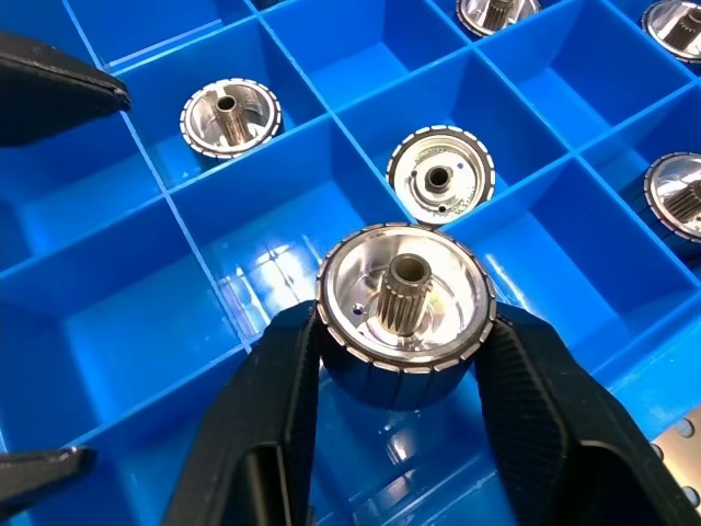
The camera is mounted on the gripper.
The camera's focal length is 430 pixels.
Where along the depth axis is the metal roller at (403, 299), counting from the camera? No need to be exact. 8 cm
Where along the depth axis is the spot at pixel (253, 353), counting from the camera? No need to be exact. 8 cm
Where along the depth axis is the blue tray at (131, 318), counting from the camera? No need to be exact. 16 cm
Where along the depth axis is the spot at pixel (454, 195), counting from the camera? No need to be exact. 16 cm
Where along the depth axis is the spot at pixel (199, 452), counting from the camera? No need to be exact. 6 cm
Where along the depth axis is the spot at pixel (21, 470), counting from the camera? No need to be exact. 8 cm
